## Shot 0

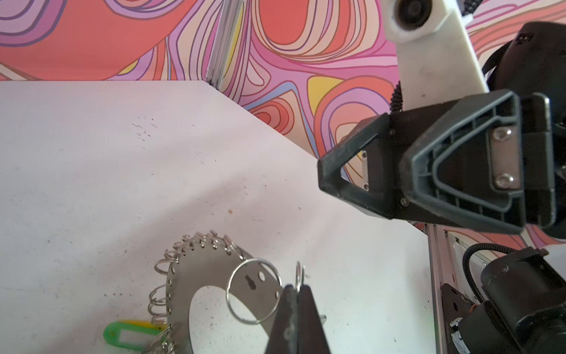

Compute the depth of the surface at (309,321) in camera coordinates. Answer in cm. Somewhere near 7.6 centimeters.
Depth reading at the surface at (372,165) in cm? About 16.9 centimeters.
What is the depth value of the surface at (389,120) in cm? Looks like 16.8 centimeters.
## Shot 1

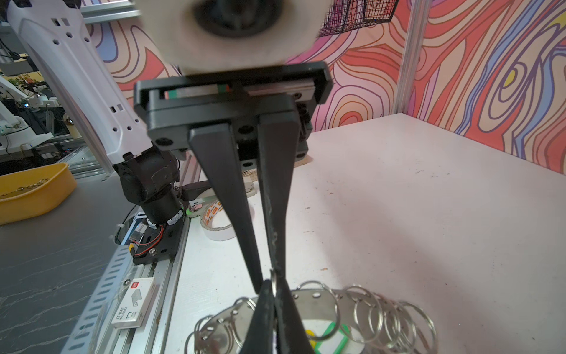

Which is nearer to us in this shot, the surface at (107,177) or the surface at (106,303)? That's the surface at (106,303).
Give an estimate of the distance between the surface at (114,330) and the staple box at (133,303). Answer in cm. They're about 3.3 centimeters apart.
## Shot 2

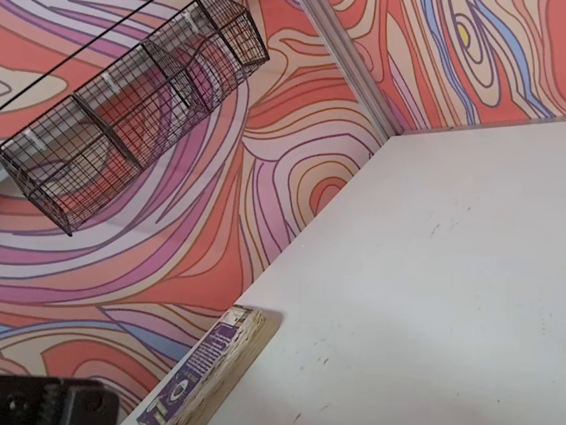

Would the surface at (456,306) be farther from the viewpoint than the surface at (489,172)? no
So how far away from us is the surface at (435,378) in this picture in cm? Around 39.5 centimeters.
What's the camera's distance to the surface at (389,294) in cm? Estimated at 52.7 centimeters.
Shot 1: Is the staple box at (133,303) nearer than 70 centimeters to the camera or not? yes
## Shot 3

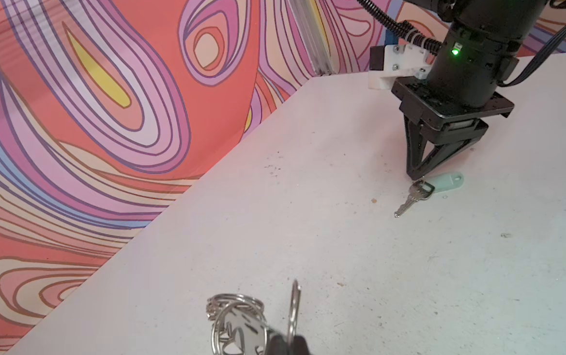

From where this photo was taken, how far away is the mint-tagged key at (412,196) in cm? Approximately 36.8 centimeters.
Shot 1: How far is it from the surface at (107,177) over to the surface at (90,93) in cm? My estimate is 40.9 centimeters.
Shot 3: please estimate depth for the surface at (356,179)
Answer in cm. I'd estimate 43.5 centimeters.
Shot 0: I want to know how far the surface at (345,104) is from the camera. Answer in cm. Roughly 61.5 centimeters from the viewpoint.
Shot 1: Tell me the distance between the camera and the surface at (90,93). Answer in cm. Roughly 27.3 centimeters from the viewpoint.
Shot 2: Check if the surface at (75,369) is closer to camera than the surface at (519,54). no
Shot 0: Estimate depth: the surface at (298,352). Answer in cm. Around 6.8 centimeters.
